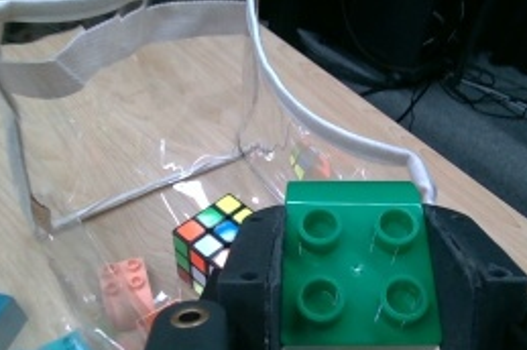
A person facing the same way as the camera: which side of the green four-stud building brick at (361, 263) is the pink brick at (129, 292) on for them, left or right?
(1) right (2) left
2

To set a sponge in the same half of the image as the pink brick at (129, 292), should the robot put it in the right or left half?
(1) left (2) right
1

